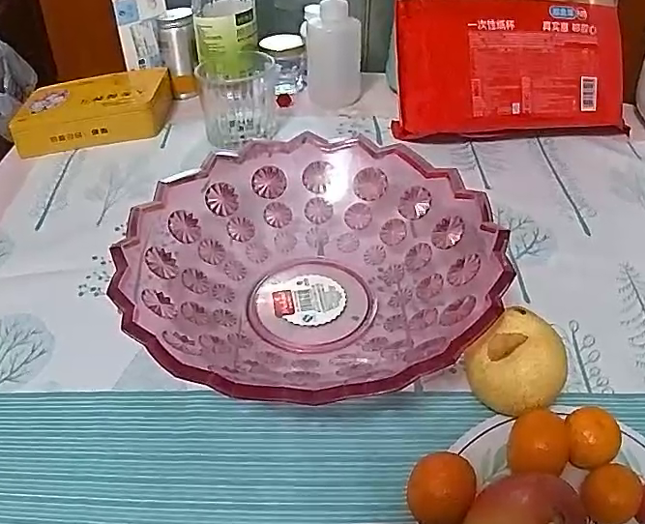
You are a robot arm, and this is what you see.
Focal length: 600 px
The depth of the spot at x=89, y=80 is 702 millimetres.
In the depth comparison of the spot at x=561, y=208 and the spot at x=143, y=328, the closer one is the spot at x=143, y=328.
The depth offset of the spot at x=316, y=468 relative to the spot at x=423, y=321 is -55 millimetres.
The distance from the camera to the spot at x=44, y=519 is 329 millimetres.
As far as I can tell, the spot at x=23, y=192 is 605 millimetres from the camera.
